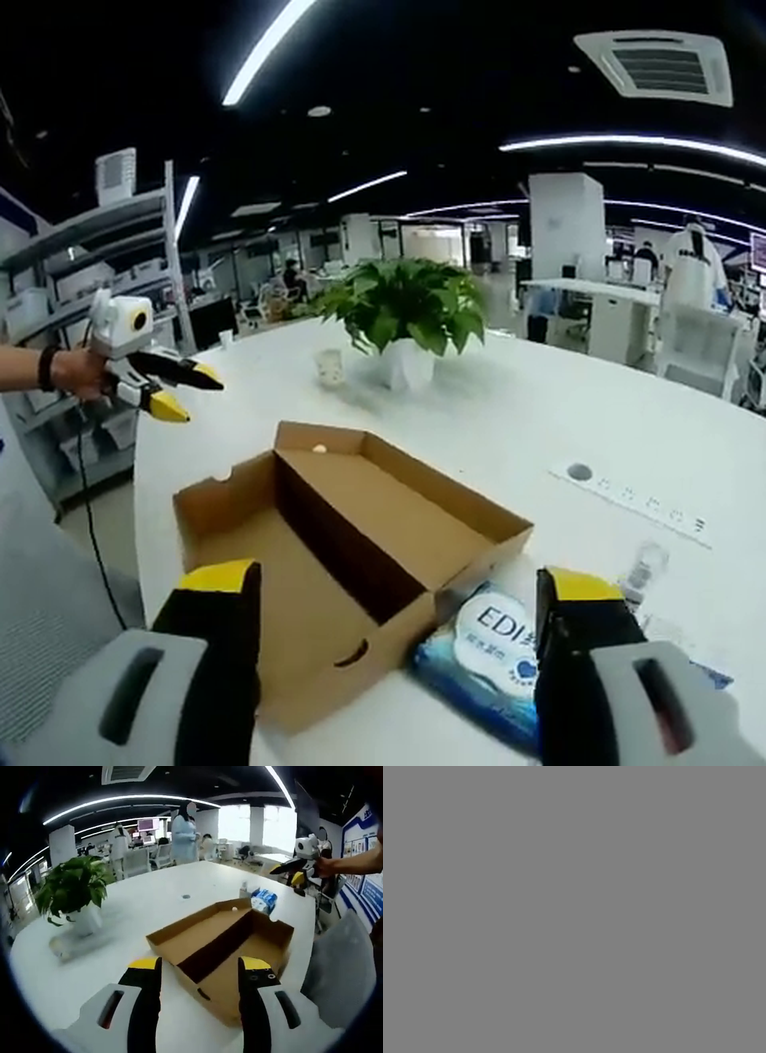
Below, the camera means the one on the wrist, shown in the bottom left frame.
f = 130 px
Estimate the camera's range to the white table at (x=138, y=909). Around 1.7 ft.
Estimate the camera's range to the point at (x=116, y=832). Around 6.2 ft.
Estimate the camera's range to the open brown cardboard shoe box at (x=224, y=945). Around 1.0 ft.
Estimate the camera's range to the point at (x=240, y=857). Around 14.3 ft.
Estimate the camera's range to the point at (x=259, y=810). Around 11.4 ft.
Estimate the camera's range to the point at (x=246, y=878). Around 2.9 ft.
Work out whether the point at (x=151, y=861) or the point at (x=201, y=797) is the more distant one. It would be the point at (x=201, y=797).
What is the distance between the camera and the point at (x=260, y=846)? Depth: 13.2 ft.
